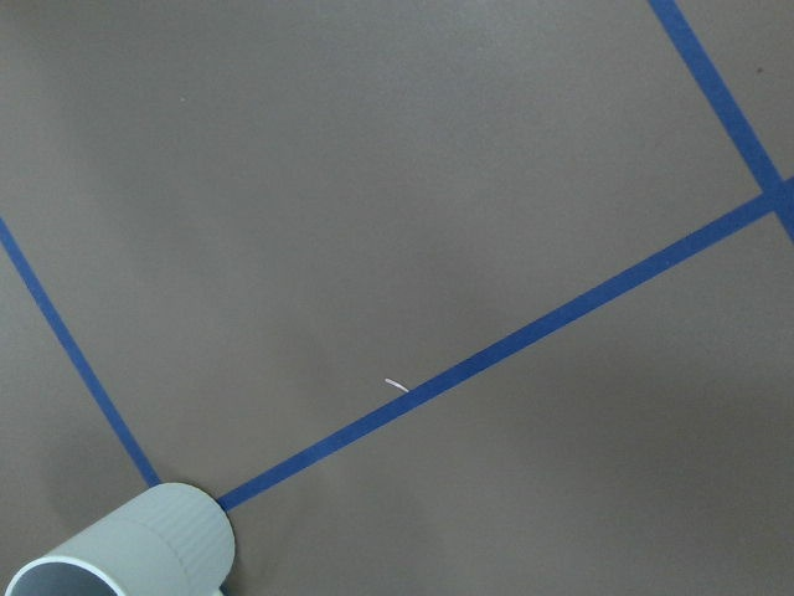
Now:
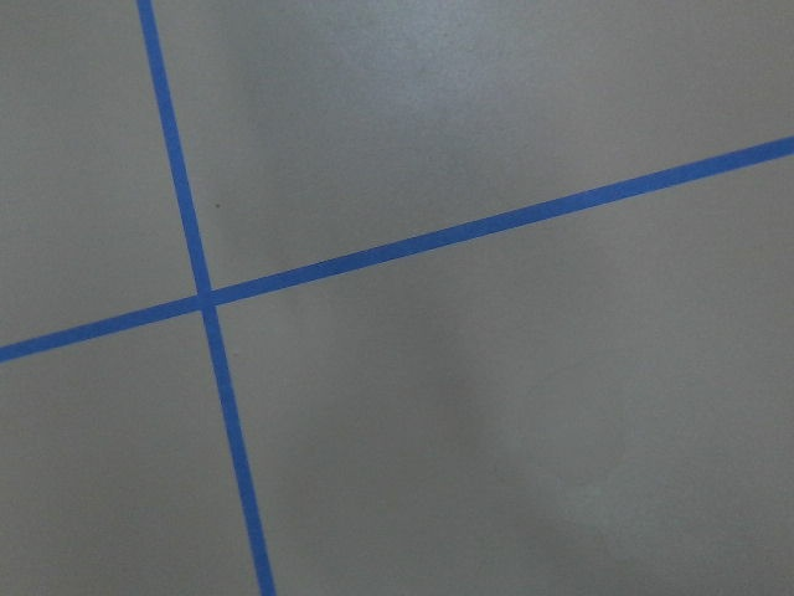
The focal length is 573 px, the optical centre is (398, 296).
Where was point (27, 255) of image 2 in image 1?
[506, 217]
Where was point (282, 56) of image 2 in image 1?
out of view
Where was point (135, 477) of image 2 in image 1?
[739, 438]
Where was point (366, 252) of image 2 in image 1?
out of view
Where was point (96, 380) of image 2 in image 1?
[648, 339]
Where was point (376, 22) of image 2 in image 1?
out of view
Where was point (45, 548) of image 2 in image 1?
[638, 549]
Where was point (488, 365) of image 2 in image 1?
out of view
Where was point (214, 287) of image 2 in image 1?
[783, 176]
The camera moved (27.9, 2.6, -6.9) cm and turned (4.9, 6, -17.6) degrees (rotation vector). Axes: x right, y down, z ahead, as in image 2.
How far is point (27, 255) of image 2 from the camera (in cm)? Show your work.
Match in image 1: (506, 217)
Lens distortion: small
With the camera's turn undone = (506, 217) rotated by (-4.9, -6, 17.6) degrees = (456, 293)
Disparity in x = 456 - 27 = 429 px
Pixels from centre = 456 - 398 = 58 px
Depth = (focal length * move right - pixels from centre * move ahead) / disparity = (573 * 27.9 - 58 * (-6.9)) / 429 = (15986.7 - (-400.2)) / 429 = 16386.9 / 429 = 38.2 cm
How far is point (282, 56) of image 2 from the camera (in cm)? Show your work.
Match in image 1: out of view, so can't triangulate
Depth by eye ≈ 36.2 cm
